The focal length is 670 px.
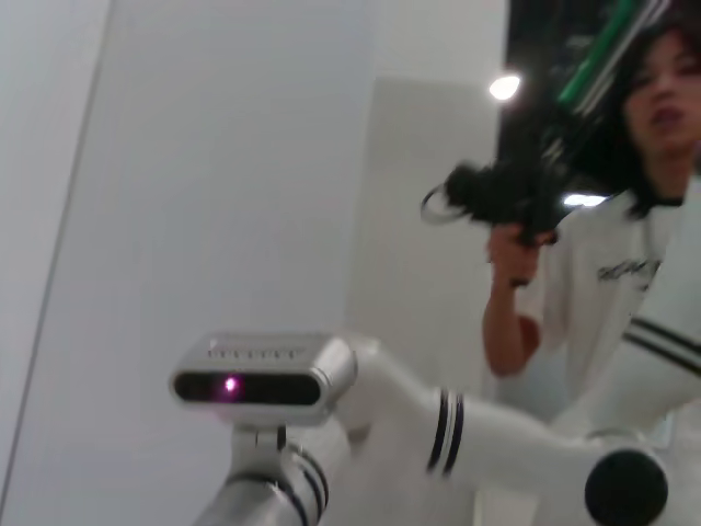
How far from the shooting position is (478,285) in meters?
1.822

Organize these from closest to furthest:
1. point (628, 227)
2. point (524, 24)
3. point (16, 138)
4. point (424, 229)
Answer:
point (16, 138) → point (628, 227) → point (424, 229) → point (524, 24)

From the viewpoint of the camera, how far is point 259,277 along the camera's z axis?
905 mm

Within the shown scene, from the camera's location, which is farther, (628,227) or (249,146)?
(628,227)

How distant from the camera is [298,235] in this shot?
0.927m

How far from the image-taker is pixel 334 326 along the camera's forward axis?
0.897 metres

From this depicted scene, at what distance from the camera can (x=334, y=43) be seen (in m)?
1.008

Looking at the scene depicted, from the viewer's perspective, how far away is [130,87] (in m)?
0.955

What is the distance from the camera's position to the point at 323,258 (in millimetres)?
922

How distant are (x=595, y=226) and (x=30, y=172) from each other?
89.5 cm

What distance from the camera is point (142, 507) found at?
0.798 meters

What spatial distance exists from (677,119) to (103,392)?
0.940m

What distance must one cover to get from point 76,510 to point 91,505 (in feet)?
0.057

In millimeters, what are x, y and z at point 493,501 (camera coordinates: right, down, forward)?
(380, 596, 1702)

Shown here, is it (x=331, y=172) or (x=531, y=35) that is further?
(x=531, y=35)

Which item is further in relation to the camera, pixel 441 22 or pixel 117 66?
pixel 441 22

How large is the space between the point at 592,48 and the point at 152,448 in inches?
155.00

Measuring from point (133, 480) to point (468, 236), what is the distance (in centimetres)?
125.3

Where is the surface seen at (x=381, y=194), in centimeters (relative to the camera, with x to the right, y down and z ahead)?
(10.9, -20.3, 187.9)

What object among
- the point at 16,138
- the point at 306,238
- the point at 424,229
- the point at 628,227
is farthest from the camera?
the point at 424,229

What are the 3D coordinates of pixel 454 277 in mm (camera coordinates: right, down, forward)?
(303, 32, 1824)

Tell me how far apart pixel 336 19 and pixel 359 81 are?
0.108 metres

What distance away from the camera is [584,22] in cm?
417.9
